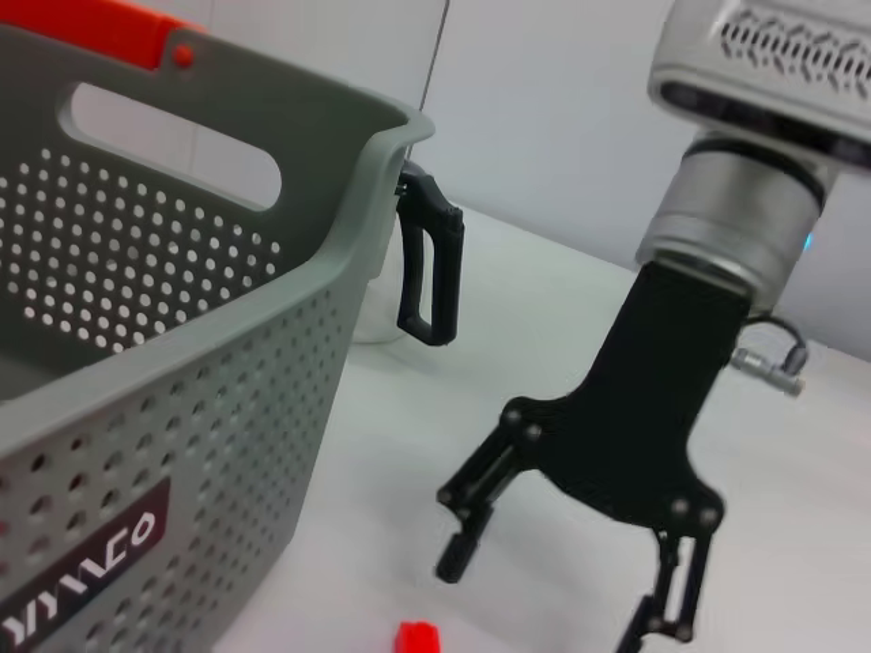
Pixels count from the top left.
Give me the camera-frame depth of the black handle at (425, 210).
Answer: 51.2 centimetres or so.
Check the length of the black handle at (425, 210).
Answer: Maybe 10.8 centimetres.
